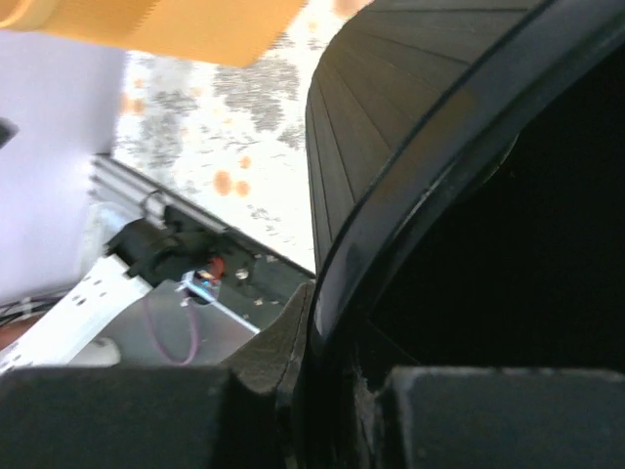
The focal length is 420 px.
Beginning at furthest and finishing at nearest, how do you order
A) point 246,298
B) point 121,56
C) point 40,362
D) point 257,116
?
point 121,56
point 246,298
point 257,116
point 40,362

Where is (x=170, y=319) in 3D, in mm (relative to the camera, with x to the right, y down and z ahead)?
(-254, 151, 762)

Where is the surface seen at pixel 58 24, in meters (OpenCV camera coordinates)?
(-0.214, -0.176, 0.361)

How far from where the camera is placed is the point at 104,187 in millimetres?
801

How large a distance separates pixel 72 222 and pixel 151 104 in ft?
0.993

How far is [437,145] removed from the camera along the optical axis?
67mm

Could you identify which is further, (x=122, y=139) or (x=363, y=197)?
(x=122, y=139)

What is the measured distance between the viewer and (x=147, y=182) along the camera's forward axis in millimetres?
738

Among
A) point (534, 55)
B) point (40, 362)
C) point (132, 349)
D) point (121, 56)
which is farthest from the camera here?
point (132, 349)

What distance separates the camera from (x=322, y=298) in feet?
0.290

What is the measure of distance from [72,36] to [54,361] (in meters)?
0.366

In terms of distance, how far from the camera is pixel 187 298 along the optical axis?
28.62 inches

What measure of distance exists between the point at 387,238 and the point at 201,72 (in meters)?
0.646

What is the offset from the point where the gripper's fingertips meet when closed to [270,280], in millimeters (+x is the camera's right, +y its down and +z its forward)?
(-67, 49, 481)

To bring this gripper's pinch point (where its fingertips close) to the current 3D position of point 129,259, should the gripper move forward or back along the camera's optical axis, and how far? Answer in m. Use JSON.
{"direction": "forward", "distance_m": 0.406}

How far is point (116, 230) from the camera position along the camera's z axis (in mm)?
799

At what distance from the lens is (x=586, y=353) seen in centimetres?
18.6

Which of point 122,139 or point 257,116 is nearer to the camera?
point 257,116

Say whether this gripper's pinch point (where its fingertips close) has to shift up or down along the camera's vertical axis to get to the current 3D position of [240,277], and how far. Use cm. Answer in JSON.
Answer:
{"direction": "down", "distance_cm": 4.7}

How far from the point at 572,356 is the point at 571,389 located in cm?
18.7

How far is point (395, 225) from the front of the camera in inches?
2.70

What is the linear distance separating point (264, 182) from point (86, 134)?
0.391 meters

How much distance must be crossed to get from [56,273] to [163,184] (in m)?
0.329

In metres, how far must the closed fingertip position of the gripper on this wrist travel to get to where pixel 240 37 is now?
0.457

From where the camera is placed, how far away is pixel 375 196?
76 millimetres

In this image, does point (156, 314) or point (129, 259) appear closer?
point (129, 259)

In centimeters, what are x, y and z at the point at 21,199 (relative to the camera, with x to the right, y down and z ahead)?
(-49.5, -5.9, 73.0)
